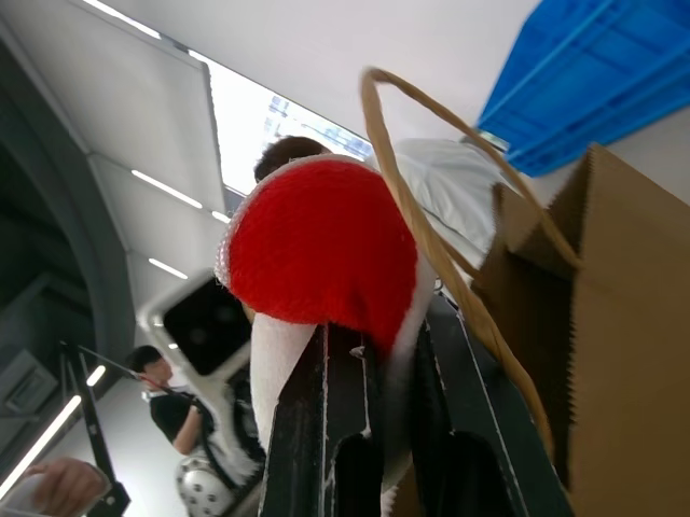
Looking through the camera, pixel [650, 32] is about 387 millimeters away.
As for pixel [526, 144] and pixel [207, 362], the farther away is pixel [526, 144].
The distance between the lens and pixel [449, 361] is 64 millimeters.
Pixel [404, 359] appears at a camera distance of 69 millimeters.
The z-distance from the camera to pixel [308, 177] is 74 millimeters.
Pixel [371, 269] has a depth from the camera of 70 millimeters.
The segment joining pixel [449, 361] and pixel [371, 269] has a length of 19 millimeters.
The direct distance between pixel [404, 359] and pixel [207, 362] works out to 158 millimeters.
